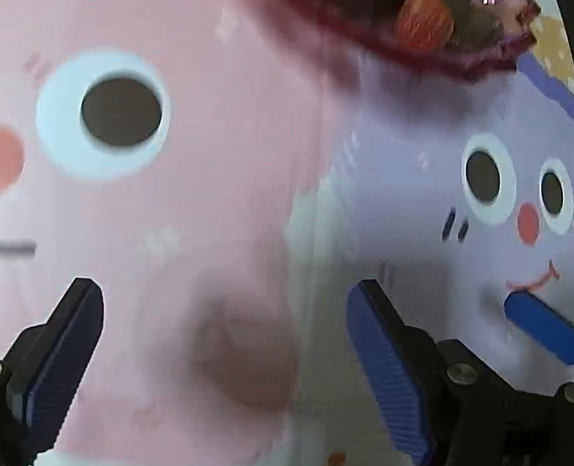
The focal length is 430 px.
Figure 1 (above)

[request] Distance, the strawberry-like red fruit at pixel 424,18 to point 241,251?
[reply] I get 146 mm.
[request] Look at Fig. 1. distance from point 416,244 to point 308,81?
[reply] It comes to 119 mm.
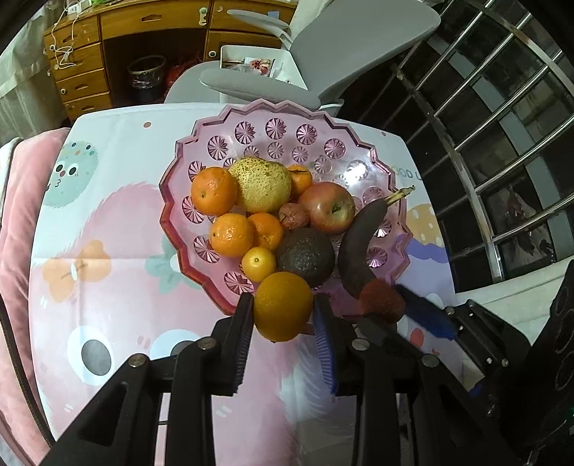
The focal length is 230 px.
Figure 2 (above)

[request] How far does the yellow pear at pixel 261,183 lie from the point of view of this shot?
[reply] It's about 220 mm away.
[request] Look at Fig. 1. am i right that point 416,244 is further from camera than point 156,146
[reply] yes
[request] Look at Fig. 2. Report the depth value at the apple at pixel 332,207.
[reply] The depth is 246 mm.
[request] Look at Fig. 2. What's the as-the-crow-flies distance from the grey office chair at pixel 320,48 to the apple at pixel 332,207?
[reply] Close to 571 mm.
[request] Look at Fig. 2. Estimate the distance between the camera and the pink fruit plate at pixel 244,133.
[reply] 268 mm.
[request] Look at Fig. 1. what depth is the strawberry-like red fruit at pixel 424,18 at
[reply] Depth: 180 mm.
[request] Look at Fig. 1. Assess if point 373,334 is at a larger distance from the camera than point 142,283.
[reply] no
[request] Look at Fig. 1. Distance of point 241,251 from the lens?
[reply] I'd say 216 mm.
